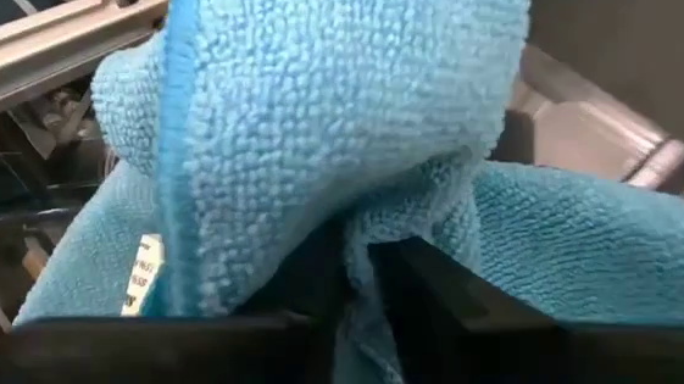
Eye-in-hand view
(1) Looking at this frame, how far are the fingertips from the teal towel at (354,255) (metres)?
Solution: 0.027
